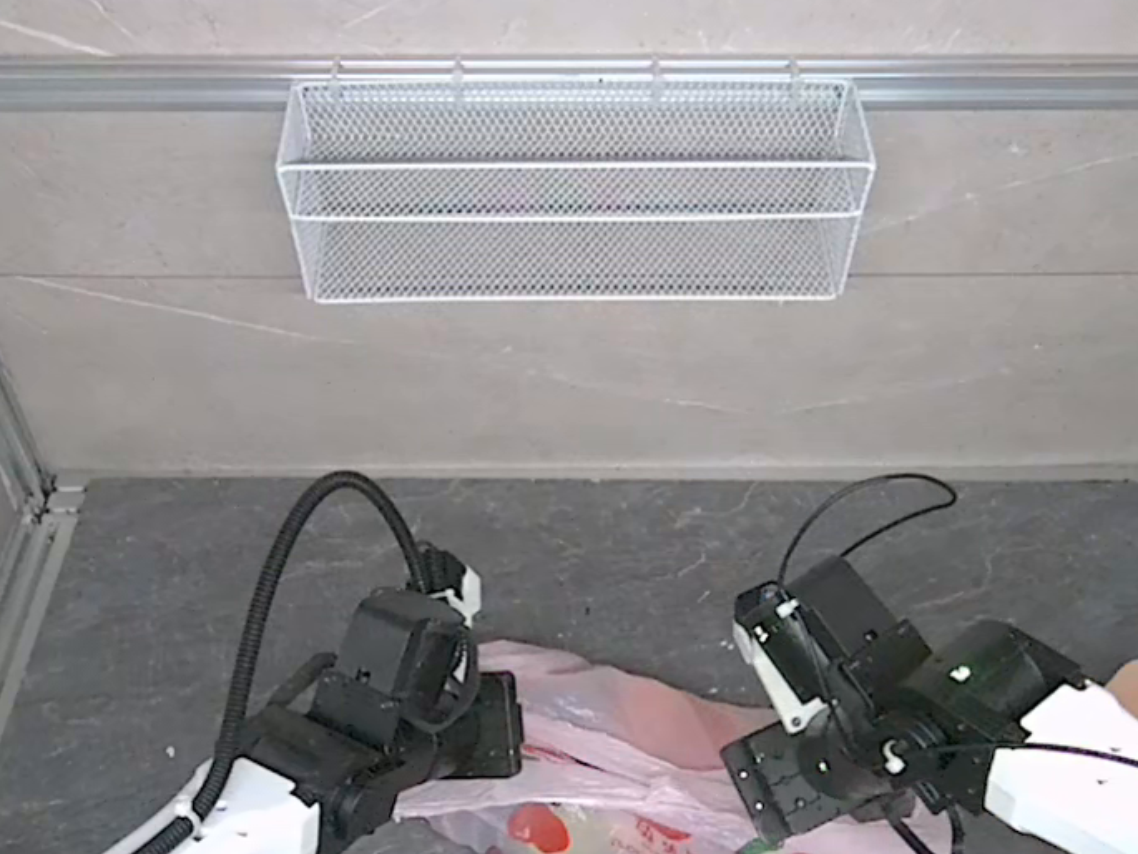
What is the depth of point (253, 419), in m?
1.211
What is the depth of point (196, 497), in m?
1.222
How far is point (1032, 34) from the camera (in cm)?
91.8
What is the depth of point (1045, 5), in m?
0.907
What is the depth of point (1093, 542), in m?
1.188
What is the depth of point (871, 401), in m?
1.200
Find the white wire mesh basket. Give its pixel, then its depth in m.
(657, 158), 0.938 m
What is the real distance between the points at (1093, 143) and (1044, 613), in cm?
41.3
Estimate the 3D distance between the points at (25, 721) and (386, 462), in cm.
41.9
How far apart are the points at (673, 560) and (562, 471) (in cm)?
16.3
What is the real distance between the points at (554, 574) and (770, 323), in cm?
30.9
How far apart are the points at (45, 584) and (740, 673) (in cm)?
66.8
